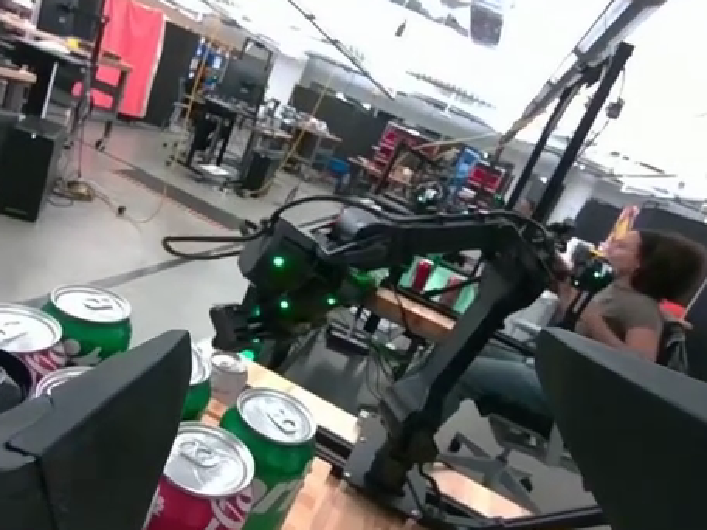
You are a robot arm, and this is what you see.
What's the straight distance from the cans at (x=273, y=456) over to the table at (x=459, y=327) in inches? 18.3
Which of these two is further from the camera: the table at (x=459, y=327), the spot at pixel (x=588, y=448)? table at (x=459, y=327)
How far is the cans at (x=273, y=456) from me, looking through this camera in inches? 11.6
